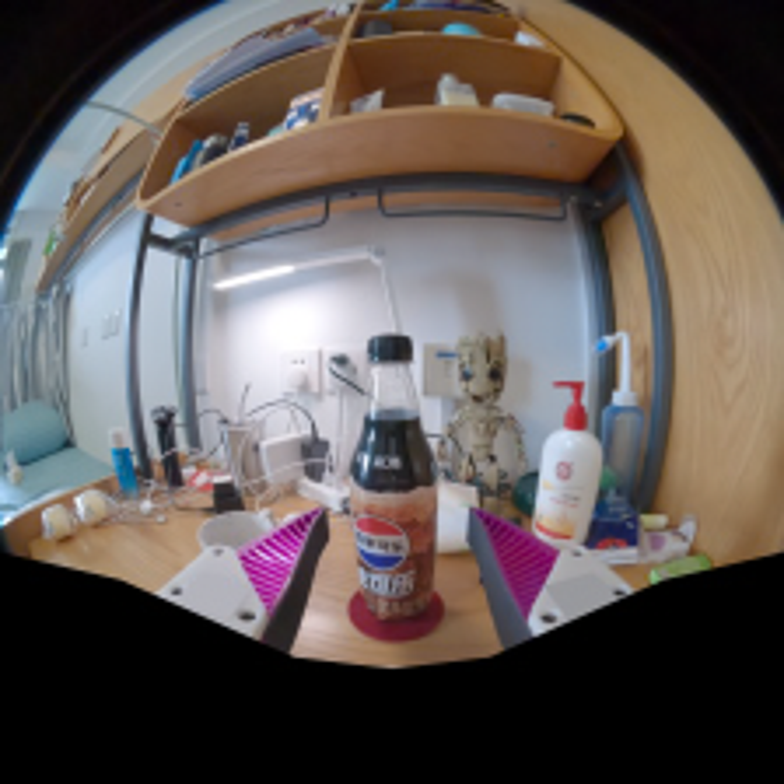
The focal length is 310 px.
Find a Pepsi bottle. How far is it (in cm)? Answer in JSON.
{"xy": [393, 467], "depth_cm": 18.0}
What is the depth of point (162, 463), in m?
0.432
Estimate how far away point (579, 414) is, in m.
0.287
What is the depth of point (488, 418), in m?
0.390
